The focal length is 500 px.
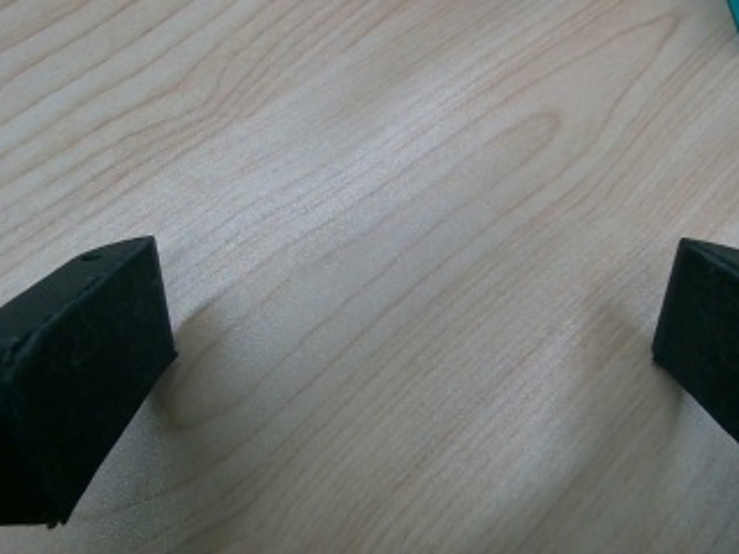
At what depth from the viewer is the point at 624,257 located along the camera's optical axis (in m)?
0.101

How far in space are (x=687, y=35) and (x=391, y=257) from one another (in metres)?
0.097

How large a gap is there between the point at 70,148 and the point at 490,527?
0.380 feet

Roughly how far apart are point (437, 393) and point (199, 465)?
44mm

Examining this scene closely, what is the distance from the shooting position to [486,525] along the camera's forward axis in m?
0.084

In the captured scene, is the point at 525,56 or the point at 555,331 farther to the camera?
the point at 525,56

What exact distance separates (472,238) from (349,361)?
0.116ft

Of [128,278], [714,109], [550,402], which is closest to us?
[128,278]

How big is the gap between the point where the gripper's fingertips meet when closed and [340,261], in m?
0.014

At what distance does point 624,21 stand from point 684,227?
5.9 cm

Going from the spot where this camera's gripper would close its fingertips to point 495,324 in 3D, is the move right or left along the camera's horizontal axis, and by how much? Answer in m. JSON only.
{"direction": "right", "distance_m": 0.017}

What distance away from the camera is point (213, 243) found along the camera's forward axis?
0.340 feet

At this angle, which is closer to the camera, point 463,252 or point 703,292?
point 703,292

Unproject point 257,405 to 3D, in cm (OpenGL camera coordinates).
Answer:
(-2.0, -2.3, -9.2)

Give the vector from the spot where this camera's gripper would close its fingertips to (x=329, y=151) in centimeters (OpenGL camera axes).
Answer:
(-1.6, 2.3, -0.4)

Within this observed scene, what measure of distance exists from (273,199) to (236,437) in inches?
1.91

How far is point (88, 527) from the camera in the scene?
0.277 feet

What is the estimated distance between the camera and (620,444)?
0.088 m

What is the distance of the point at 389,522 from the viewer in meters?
0.084

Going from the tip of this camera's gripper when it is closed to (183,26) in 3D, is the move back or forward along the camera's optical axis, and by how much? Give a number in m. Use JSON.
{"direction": "forward", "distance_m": 0.018}

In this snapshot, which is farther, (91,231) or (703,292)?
(91,231)

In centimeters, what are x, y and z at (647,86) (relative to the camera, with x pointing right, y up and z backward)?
(6.7, 4.6, -11.8)

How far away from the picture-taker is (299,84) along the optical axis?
0.390ft

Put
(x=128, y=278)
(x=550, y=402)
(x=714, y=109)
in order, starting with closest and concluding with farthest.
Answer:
1. (x=128, y=278)
2. (x=550, y=402)
3. (x=714, y=109)

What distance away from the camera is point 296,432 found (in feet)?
0.294

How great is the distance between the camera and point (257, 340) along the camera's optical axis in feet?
0.315

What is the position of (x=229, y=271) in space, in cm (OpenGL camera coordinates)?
(-2.8, 0.1, -10.1)
